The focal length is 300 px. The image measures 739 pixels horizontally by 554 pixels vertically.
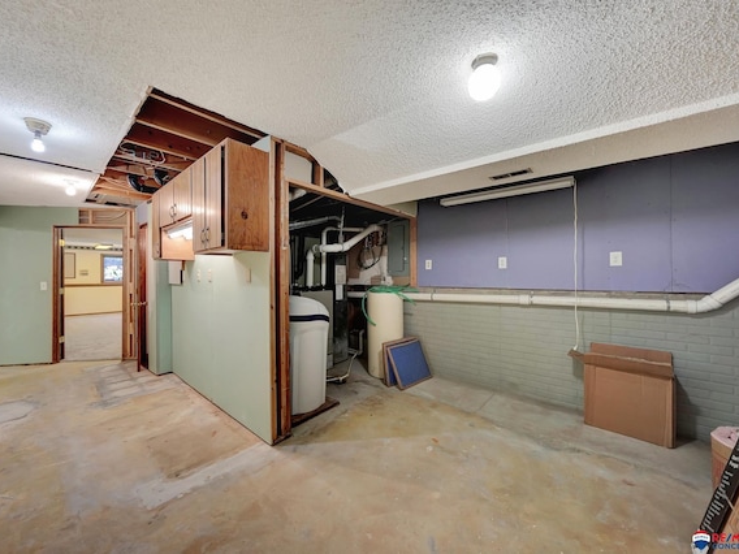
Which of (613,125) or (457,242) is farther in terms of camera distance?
(457,242)

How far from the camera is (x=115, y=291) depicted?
9.40m

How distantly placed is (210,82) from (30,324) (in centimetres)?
487

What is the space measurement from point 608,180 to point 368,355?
2966 millimetres

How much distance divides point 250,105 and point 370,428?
2.43 metres

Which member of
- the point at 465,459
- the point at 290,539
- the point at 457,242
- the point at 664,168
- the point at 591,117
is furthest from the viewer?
the point at 457,242

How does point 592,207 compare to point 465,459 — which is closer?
point 465,459

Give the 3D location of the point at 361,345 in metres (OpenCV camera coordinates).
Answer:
(-0.15, 1.01, 4.37)

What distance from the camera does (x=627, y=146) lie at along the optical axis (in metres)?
1.89

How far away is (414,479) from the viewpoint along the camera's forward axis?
1815 mm

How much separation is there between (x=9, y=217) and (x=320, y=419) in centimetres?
507

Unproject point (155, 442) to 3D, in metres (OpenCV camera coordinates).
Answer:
(-1.62, 1.25, 2.15)

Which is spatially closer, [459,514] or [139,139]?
[459,514]

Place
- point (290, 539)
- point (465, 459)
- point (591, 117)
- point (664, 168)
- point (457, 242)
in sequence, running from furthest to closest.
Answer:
point (457, 242), point (664, 168), point (465, 459), point (591, 117), point (290, 539)

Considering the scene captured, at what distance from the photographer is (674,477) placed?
1.88m

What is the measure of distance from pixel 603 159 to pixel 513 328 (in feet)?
5.55

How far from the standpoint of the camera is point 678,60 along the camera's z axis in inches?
51.4

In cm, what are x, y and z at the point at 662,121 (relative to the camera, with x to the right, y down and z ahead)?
(151, -80, 160)

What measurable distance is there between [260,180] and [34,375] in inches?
164

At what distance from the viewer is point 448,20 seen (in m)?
1.12

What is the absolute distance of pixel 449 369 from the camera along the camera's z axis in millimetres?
3520

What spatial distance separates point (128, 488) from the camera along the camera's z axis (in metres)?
1.68

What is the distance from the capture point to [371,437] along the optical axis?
2.26 meters
